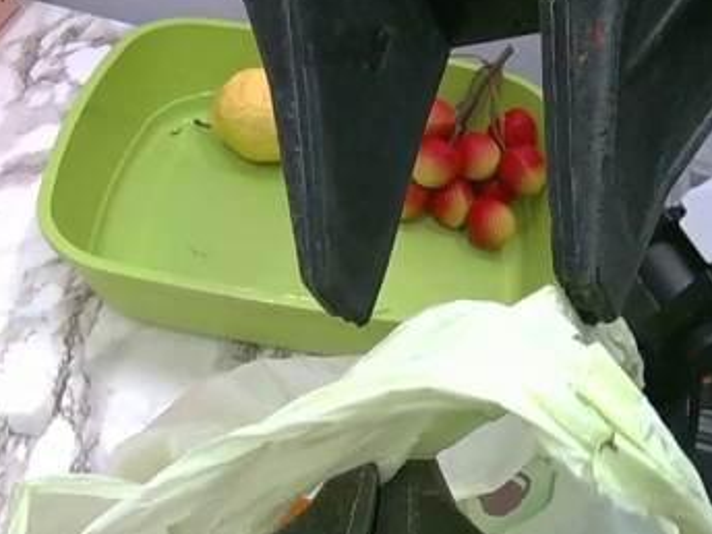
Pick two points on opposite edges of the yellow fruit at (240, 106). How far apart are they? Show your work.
Real size ≈ 6.5 cm
Edge pixels: (236, 72), (248, 159)
Size in the image = sqrt((248 - 236)^2 + (159 - 72)^2) = 88 px
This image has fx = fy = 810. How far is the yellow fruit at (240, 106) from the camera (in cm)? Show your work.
Distance = focal length * real size / size in the image = 810 * 6.5 / 88 = 59.8 cm
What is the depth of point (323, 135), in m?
0.14
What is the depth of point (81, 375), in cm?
53.0
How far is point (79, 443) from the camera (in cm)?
50.1
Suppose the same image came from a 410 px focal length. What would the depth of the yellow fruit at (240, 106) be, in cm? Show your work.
Distance = focal length * real size / size in the image = 410 * 6.5 / 88 = 30.3 cm
